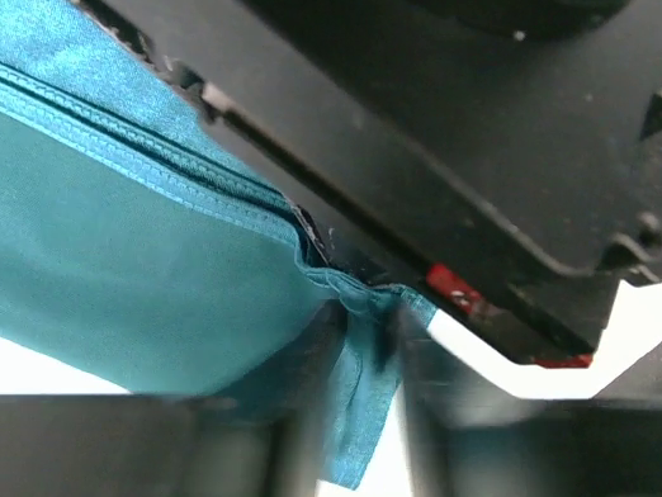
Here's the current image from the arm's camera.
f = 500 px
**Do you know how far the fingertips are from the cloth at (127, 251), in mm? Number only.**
79

